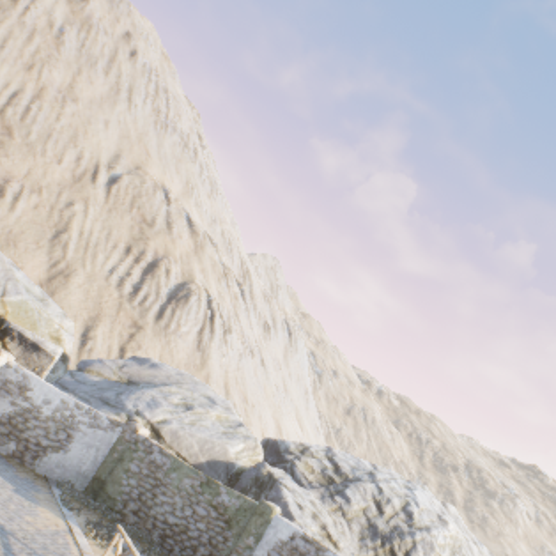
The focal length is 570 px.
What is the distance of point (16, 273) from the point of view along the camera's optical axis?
28.9 m

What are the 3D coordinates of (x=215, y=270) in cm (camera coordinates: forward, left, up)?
(6691, 637, 35)

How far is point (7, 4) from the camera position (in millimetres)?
67505

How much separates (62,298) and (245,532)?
31.6m

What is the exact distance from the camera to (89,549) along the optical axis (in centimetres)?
1677

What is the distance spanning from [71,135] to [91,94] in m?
9.86

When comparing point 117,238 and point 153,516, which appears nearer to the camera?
point 153,516

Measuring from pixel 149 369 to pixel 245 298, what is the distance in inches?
1682

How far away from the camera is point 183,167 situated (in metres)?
84.0

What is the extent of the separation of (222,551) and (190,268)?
1742 inches

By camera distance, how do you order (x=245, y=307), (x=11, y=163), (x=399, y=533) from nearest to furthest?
(x=399, y=533) → (x=11, y=163) → (x=245, y=307)

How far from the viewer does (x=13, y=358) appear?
24.2 meters

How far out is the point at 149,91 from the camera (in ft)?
276

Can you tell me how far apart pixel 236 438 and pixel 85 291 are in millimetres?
27129

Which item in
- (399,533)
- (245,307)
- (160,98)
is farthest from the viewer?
(160,98)

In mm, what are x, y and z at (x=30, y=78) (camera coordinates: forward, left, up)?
(63433, 22377, 18077)

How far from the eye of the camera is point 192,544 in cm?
1963

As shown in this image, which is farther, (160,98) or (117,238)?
(160,98)

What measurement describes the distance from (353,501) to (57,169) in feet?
146

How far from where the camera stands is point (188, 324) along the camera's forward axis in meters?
53.8

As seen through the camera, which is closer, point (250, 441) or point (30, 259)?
point (250, 441)

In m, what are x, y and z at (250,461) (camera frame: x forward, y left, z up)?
(25.62, 1.15, -8.45)

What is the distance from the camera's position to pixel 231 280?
231ft
